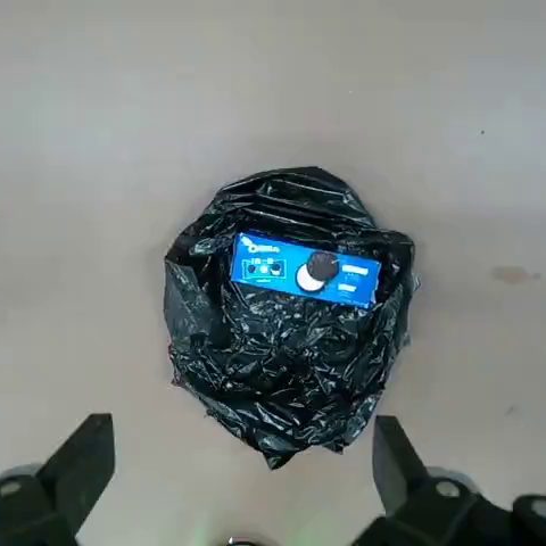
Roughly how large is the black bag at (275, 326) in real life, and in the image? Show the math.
Real span ≈ 33.2 cm
Edges: (206, 408), (370, 216)
Span in pixels = √((370 - 206)² + (408 - 216)²) = 253 px
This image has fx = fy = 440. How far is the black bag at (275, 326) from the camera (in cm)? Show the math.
Depth = focal length × real span / span in pixels = 440 × 33.2 / 253 = 57.7 cm
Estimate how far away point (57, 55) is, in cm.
54.4
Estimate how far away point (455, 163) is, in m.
0.56
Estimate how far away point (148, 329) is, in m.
0.63
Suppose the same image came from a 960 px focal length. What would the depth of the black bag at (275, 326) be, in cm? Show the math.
Depth = focal length × real span / span in pixels = 960 × 33.2 / 253 = 126.0 cm
